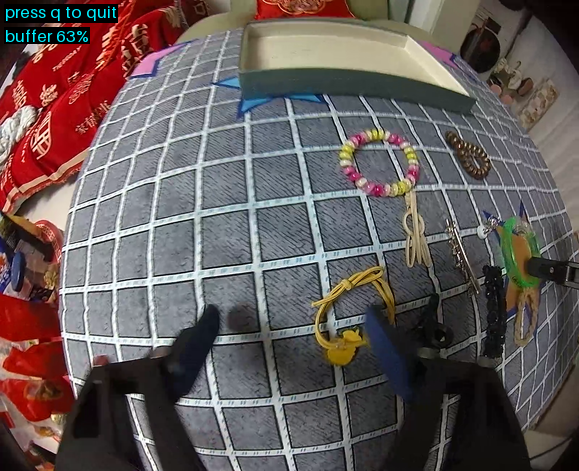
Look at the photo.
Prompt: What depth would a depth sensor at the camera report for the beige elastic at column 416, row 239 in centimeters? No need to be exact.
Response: About 14 cm.

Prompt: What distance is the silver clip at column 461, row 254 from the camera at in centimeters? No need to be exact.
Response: About 13 cm.

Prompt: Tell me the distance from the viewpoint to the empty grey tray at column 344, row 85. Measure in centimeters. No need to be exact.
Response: About 17 cm.

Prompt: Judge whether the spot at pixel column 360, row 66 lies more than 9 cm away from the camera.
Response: Yes.

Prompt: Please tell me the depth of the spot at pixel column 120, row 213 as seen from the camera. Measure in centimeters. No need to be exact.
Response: About 15 cm.

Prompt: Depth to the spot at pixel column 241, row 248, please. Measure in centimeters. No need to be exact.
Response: About 14 cm.

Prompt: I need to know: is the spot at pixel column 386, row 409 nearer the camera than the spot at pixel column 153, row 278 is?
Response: Yes.

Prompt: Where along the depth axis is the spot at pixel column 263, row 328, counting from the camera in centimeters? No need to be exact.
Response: About 13 cm.

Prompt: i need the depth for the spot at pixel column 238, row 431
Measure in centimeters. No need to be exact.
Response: About 11 cm.

